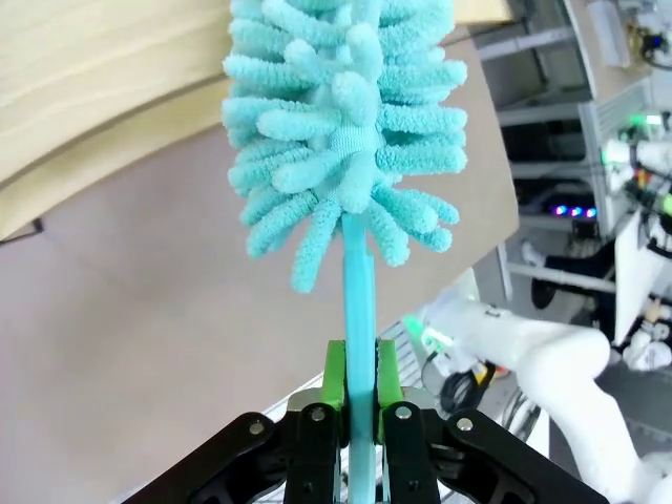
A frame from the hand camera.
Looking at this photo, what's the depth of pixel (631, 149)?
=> 49.9 inches
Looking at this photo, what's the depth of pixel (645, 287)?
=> 71.3 inches
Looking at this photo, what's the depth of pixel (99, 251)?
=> 15.5 inches
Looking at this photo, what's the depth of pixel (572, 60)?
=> 99.1 inches
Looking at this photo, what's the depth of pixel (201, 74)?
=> 8.2 inches
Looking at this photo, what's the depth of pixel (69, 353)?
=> 15.3 inches
